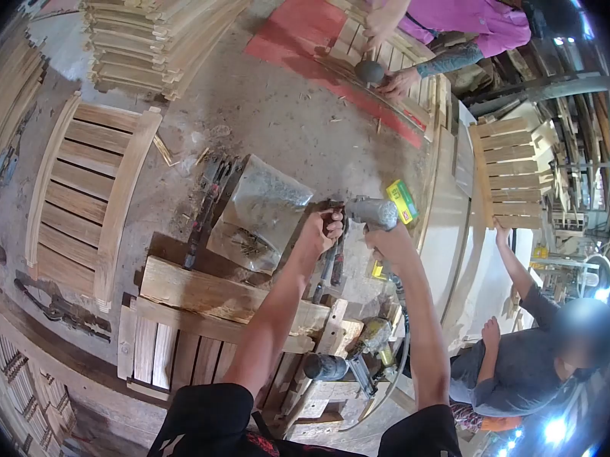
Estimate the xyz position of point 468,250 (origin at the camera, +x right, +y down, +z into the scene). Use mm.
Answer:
(614, 82, 725)

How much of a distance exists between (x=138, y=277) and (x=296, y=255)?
356 millimetres

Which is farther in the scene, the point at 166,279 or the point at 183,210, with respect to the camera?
the point at 183,210

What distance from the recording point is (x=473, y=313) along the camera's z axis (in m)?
0.795

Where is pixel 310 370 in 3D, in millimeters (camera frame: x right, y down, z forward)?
(13, 336, 483)

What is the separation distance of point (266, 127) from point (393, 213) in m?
0.347

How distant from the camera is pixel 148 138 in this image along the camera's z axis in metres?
0.373

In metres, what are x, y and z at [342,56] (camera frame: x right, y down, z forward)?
(0.117, -0.530, 0.574)

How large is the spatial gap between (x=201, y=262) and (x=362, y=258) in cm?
40.6

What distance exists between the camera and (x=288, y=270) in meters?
0.433

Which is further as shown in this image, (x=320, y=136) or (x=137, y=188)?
(x=320, y=136)

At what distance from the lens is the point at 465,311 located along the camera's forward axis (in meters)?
0.757

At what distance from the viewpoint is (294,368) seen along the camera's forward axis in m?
0.527

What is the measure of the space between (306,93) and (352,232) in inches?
15.25

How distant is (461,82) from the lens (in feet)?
5.467

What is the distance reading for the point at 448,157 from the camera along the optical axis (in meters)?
0.696

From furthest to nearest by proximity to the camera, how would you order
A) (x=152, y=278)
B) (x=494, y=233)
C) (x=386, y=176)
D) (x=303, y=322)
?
(x=494, y=233), (x=386, y=176), (x=303, y=322), (x=152, y=278)

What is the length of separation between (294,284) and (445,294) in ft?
2.027

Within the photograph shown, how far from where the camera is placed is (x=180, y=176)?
1.461 ft

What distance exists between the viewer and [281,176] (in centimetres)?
51.8

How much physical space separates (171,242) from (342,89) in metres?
0.599

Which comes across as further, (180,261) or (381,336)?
(381,336)

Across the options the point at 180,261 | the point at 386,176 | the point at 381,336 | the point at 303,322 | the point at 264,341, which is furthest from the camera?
the point at 386,176
